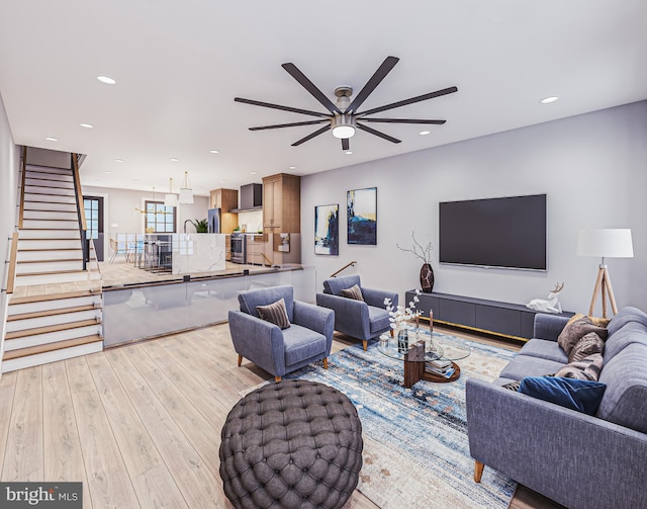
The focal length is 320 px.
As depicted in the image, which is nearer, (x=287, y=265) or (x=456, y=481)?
(x=456, y=481)

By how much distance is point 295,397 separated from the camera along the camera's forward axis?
2.00 metres

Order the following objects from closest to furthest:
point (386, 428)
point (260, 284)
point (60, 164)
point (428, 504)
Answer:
point (428, 504)
point (386, 428)
point (260, 284)
point (60, 164)

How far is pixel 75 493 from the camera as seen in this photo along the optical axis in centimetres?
181

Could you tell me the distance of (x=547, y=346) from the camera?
9.55ft

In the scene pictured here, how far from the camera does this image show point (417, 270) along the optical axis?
5457 mm

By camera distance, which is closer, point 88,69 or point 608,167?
point 88,69

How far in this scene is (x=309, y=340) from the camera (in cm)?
323

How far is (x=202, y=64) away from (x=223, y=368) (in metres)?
2.95

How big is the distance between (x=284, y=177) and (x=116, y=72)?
4.55 metres

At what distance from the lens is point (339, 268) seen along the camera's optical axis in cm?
682

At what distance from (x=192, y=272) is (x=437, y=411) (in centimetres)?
380

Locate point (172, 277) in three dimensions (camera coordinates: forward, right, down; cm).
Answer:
(464, -221, 34)

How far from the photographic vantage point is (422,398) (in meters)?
2.83

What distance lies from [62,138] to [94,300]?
2.49 metres

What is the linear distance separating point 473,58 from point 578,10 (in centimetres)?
68

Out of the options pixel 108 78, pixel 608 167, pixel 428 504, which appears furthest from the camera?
pixel 608 167

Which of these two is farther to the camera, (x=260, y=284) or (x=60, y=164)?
(x=60, y=164)

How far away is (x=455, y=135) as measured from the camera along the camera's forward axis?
454 centimetres

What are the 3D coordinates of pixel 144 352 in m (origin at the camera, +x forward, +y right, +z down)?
(3.91, -2.21, 1.21)

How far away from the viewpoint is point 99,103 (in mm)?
3461

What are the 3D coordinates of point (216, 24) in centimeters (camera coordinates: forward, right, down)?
(217, -73, -157)

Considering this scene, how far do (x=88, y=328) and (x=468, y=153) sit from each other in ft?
18.9
